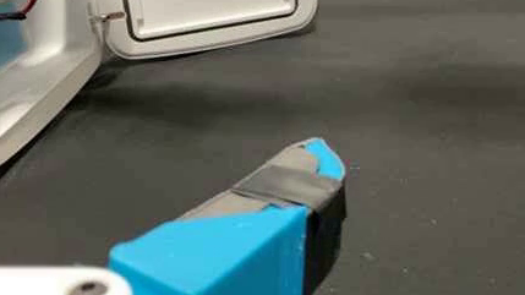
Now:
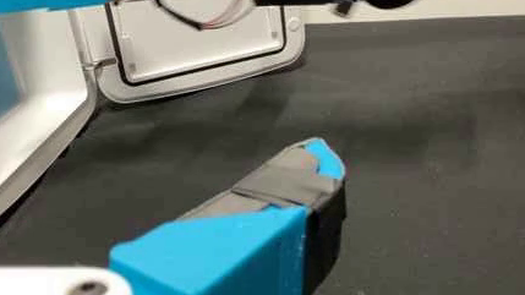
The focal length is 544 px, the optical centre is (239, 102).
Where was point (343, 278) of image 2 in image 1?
[351, 240]
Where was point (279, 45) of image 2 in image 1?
[290, 9]
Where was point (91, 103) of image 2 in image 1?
[97, 56]
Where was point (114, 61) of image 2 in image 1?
[122, 15]
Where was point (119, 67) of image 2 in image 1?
[127, 22]
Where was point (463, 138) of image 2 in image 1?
[473, 111]
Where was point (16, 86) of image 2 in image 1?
[21, 35]
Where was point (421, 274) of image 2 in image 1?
[429, 240]
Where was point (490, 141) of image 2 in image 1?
[500, 114]
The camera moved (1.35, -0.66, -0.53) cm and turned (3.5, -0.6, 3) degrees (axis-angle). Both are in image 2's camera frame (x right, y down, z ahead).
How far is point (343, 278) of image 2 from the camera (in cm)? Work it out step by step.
In image 1: (351, 240)
Lens distortion: small
Without the rotation = (351, 240) rotated by (-3.5, 0.6, -3) degrees = (367, 270)
Shift in x = 367 - 343 = 24 px
Pixels from centre = 367 - 239 = 128 px
Depth = (focal length * move right - pixels from centre * move ahead) / shift = (544 * 1.35 - 128 * (-0.53)) / 24 = (734.4 - (-67.84)) / 24 = 802.24 / 24 = 33.4 cm
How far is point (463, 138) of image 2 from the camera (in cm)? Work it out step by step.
In image 1: (473, 111)
Lens distortion: small
Without the rotation = (473, 111) rotated by (-3.5, 0.6, -3) degrees = (481, 132)
Shift in x = 481 - 463 = 18 px
Pixels from centre = 481 - 239 = 242 px
Depth = (focal length * move right - pixels from centre * move ahead) / shift = (544 * 1.35 - 242 * (-0.53)) / 18 = (734.4 - (-128.26)) / 18 = 862.66 / 18 = 47.9 cm
